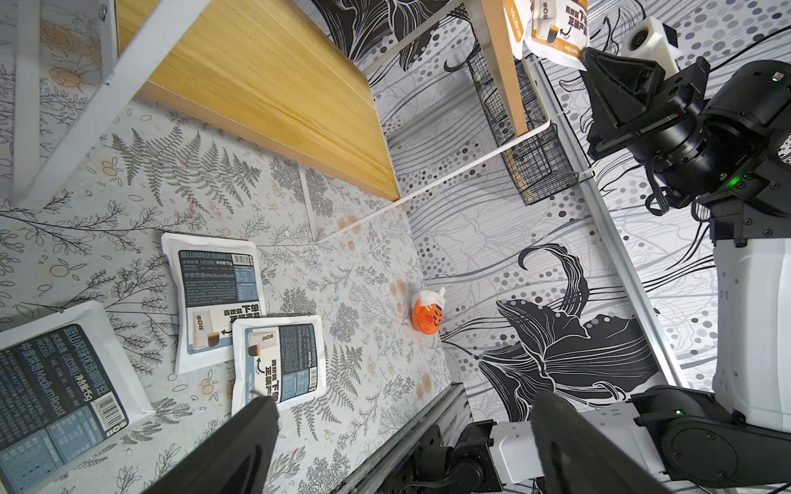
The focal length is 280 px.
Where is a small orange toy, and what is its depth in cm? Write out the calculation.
Location: (427, 301)
Edges: (412, 311), (442, 311)
Size in the image = 442 − 412 = 30 px
Physical size ≈ 7.0 cm
Distance = focal length × physical size / size in the image = 280 × 7.0 / 30 = 65.3 cm
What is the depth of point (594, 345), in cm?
63.6
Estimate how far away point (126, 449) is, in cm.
20.8
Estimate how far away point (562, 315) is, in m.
0.670
